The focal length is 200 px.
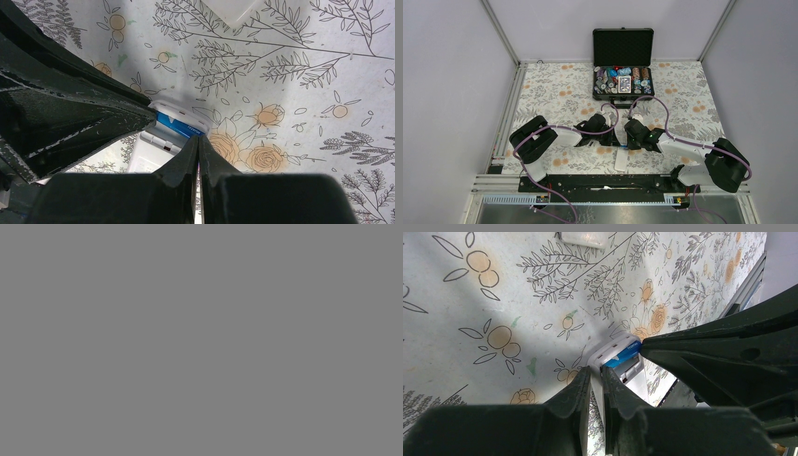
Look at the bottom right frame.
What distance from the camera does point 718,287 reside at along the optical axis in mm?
317

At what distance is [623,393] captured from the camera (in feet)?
0.298

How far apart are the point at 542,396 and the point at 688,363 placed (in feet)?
0.332

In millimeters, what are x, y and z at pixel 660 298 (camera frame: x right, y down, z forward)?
(60, -48, 204)

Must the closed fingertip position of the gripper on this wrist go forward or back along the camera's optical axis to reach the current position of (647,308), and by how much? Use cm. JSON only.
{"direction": "forward", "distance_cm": 4.3}

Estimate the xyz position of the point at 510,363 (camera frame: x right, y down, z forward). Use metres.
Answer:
(-0.051, 0.009, 0.112)

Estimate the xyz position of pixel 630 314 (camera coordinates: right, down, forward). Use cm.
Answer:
(2.6, -2.7, 17.7)

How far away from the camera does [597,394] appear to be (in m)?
0.160

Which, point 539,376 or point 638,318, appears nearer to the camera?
point 539,376

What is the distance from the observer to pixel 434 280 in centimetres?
8.1

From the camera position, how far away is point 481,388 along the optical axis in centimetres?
10.4

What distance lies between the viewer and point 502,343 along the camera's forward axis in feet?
0.349

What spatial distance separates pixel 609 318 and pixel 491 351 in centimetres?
8.8

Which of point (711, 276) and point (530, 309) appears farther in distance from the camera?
point (711, 276)

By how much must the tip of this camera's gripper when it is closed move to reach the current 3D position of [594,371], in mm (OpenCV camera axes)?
(-3, 0, 1)

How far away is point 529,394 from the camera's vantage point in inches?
4.94

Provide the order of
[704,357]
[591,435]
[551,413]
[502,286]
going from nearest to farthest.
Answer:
[551,413] < [502,286] < [704,357] < [591,435]

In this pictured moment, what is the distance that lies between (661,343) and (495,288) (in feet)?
0.369

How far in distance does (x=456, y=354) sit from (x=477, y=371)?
0.013 metres

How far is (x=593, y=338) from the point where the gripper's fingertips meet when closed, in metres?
0.025

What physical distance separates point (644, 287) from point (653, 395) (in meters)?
0.133

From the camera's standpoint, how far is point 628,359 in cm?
16.7

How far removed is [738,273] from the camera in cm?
37.3

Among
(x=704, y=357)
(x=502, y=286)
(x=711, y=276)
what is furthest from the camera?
(x=711, y=276)

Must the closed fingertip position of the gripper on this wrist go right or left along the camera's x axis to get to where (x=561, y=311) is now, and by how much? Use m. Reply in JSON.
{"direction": "left", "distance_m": 0.023}

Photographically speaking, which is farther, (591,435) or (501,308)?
(591,435)

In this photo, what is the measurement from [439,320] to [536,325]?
1.79 inches
